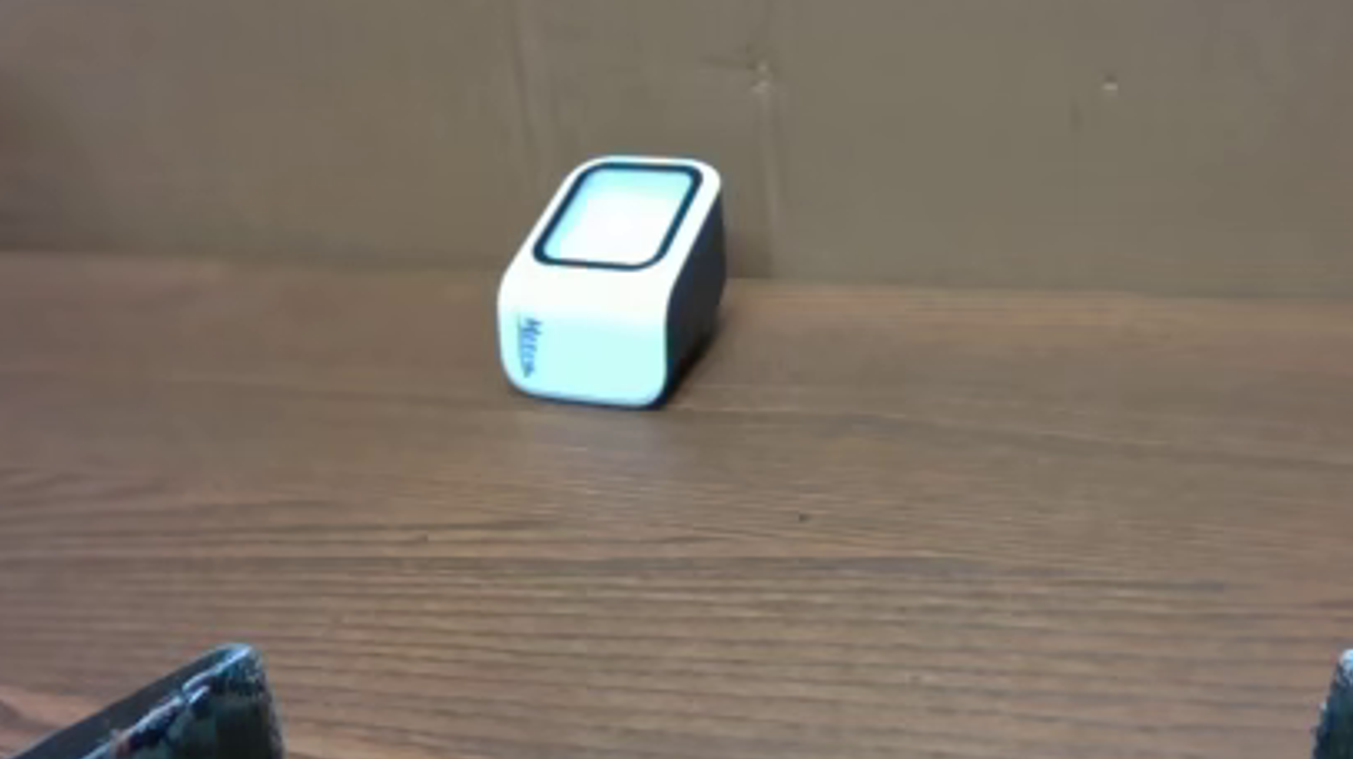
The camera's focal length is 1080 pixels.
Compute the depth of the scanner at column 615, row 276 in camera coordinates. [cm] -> 51.6 centimeters
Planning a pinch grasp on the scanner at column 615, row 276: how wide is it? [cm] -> 11.3 centimeters
